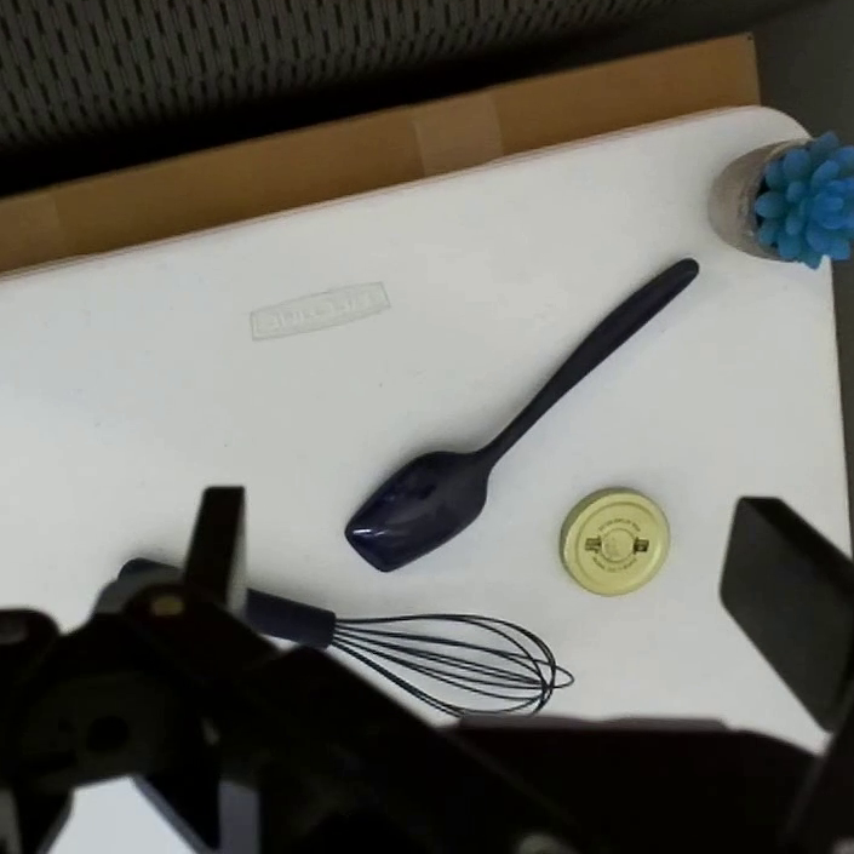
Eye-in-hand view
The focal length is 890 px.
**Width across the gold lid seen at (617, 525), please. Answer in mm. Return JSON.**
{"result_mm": 66}

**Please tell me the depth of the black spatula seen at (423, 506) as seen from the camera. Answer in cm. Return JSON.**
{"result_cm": 50.2}

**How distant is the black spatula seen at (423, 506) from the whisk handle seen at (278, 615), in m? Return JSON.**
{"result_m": 0.104}

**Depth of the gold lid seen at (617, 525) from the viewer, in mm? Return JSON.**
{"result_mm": 533}

